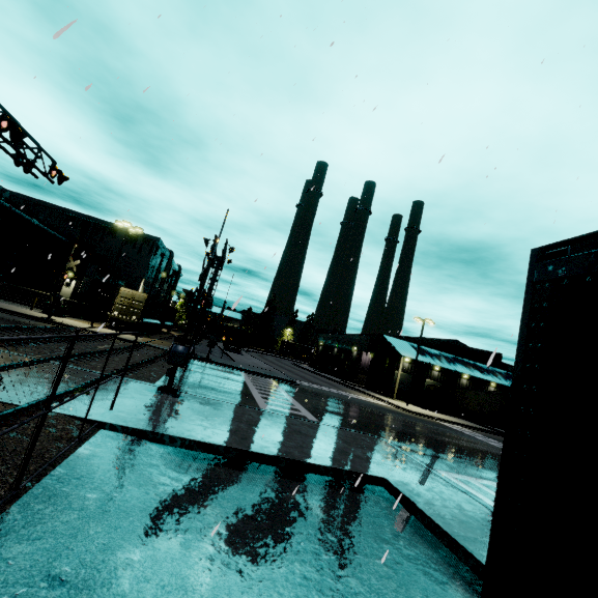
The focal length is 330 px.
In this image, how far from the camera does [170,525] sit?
15.8 feet

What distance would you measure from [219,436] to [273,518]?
2.84 metres

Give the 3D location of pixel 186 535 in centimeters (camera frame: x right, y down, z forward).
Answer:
(-161, 338, 480)

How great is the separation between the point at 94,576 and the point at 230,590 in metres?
1.61

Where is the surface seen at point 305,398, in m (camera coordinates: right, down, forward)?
(0.41, 6.71, 22.23)

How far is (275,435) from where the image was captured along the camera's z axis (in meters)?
9.99

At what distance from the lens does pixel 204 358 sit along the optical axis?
27.8 m

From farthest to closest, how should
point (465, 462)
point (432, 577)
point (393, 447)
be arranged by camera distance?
point (465, 462)
point (393, 447)
point (432, 577)

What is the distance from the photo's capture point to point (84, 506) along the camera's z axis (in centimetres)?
452

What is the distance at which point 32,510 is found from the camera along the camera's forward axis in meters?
4.18

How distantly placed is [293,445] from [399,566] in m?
4.27

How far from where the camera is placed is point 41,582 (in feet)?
10.6

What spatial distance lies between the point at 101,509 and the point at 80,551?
86cm

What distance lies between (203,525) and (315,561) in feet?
5.98

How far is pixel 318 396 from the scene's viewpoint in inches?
1003

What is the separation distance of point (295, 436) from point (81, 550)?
288 inches

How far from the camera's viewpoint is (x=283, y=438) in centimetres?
989

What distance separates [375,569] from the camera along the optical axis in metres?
5.44

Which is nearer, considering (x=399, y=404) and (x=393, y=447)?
(x=393, y=447)

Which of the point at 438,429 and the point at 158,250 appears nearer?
the point at 438,429

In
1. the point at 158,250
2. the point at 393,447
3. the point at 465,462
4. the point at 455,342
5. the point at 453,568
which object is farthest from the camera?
the point at 158,250

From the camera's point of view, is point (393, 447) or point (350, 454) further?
point (393, 447)

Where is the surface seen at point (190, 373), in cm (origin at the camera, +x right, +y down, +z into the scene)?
(-634, 442, 1949)
